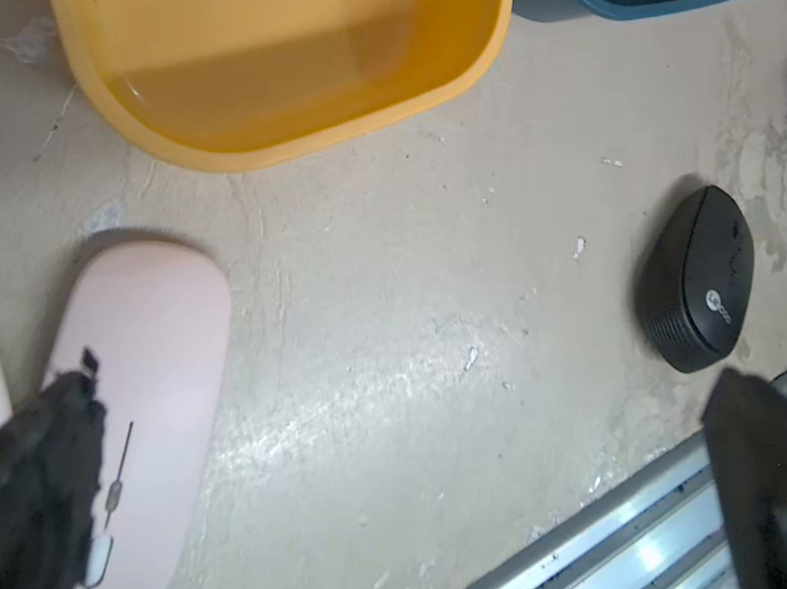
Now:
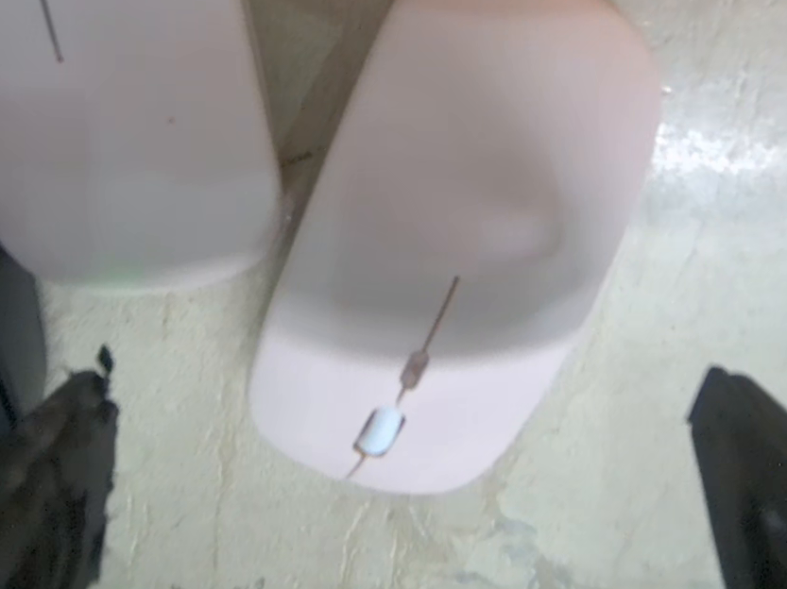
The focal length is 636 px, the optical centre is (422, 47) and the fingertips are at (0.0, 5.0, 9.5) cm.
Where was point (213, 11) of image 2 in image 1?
out of view
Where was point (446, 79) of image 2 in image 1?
[113, 314]
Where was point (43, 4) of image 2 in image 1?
out of view
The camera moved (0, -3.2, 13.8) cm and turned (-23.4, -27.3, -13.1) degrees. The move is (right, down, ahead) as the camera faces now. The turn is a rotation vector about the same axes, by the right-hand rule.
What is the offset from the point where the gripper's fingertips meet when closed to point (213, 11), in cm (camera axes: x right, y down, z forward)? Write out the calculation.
Same point in image 1: out of view, so can't triangulate
Depth ≈ 10.6 cm
Right of the camera = (x - centre x) * depth / focal length = (213 - 422) * 10.6 / 636 = -3.5 cm
Down from the camera = (y - centre y) * depth / focal length = (11 - 47) * 10.6 / 636 = -0.6 cm
From the fingertips = (right, down, depth) - fingertips = (-3.5, -0.6, 10.6) - (0.0, 5.0, 9.5) = (-3.5, -5.6, 1.1) cm
Between the fingers? no
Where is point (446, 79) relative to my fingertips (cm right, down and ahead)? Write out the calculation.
Same point in image 1: (113, 314)
Lens distortion: small, but non-square pixels can throw off triangulation
Depth ≈ 11.6 cm
Right of the camera = (x - centre x) * depth / focal length = (446 - 422) * 11.6 / 636 = 0.4 cm
Down from the camera = (y - centre y) * depth / focal length = (79 - 47) * 11.6 / 636 = 0.6 cm
From the fingertips = (right, down, depth) - fingertips = (0.4, 0.6, 11.6) - (0.0, 5.0, 9.5) = (0.4, -4.4, 2.1) cm
Between the fingers? no
